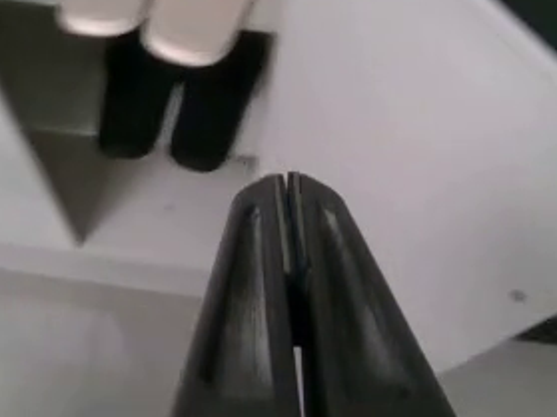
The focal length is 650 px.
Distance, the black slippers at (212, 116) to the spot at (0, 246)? Looks like 20.4 in.
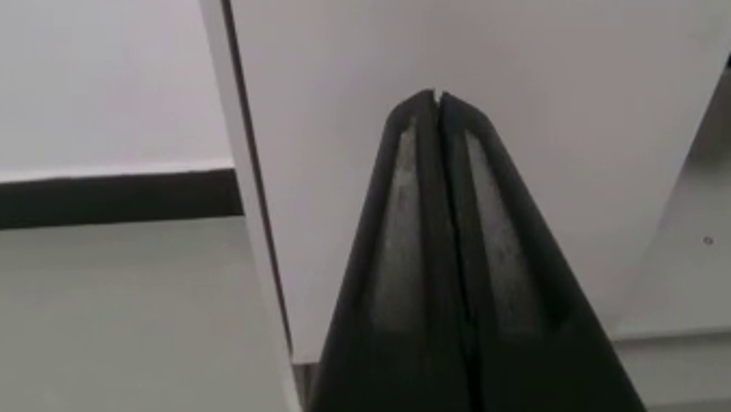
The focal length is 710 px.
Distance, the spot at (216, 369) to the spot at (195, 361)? Looks like 0.9 in.
